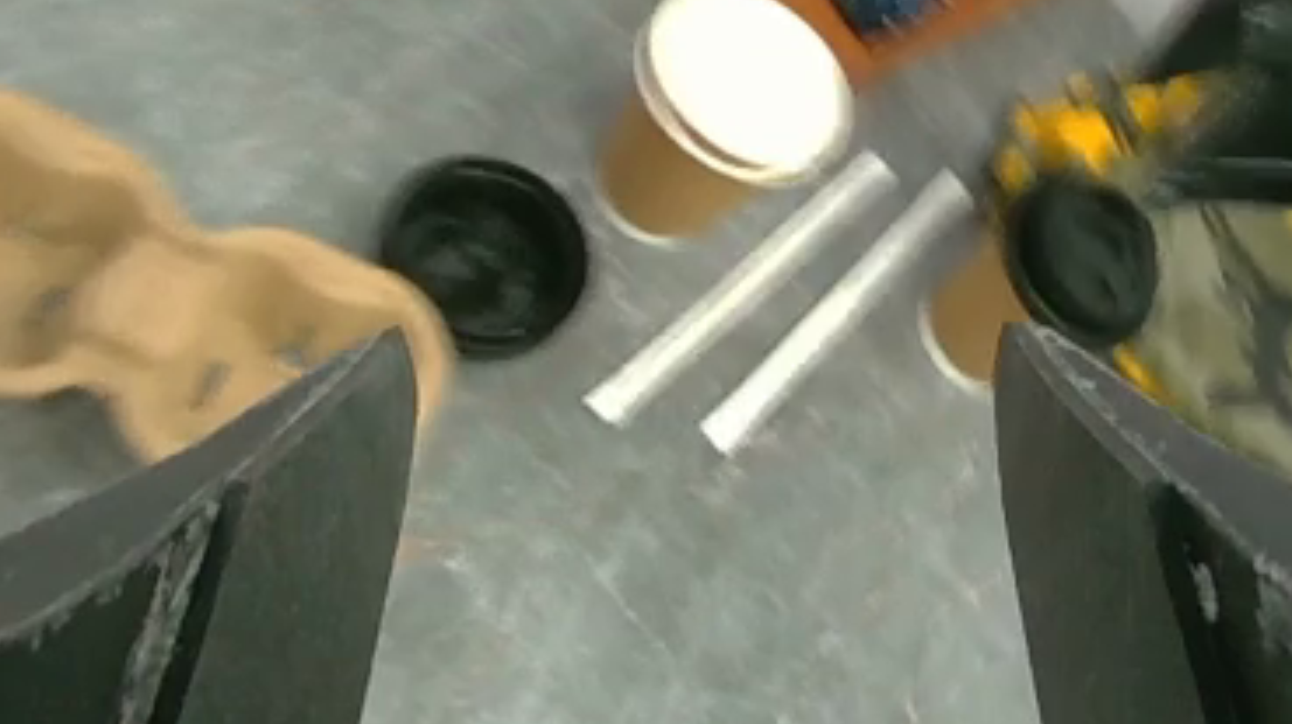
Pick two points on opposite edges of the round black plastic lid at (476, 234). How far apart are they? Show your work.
True size: about 8.7 cm
Opposite edges: (420, 171), (559, 328)
Apparent size = sqrt((559 - 420)^2 + (328 - 171)^2) = 210 px
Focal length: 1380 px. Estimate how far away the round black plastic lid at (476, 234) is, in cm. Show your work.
Distance from the camera = focal length * true size / apparent size = 1380 * 8.7 / 210 = 57.2 cm
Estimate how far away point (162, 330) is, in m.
0.48
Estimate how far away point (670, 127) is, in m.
0.56
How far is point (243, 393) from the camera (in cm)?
52.1
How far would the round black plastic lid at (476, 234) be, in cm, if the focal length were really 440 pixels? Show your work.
Distance from the camera = focal length * true size / apparent size = 440 * 8.7 / 210 = 18.2 cm
